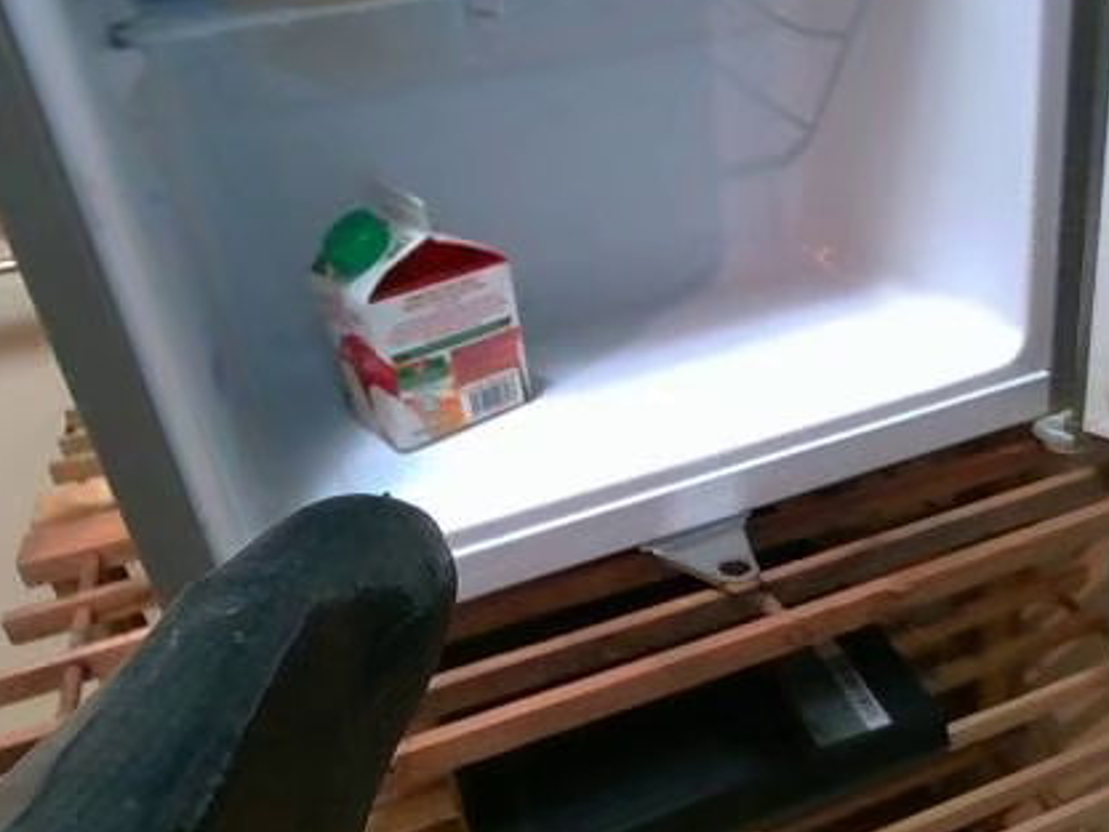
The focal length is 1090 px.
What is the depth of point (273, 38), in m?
0.470
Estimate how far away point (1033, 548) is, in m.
0.449
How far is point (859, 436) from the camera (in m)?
0.477
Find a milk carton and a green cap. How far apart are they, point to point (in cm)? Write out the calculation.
Milk carton: at (422, 318), depth ≈ 45.6 cm
Green cap: at (358, 241), depth ≈ 45.5 cm
Gap across the image ≈ 4.2 cm
Depth gap = 45.6 - 45.5 = 0.1 cm
Total distance = √(gap across the image² + depth gap²) = √(4.2² + 0.1²) = 4.2 cm
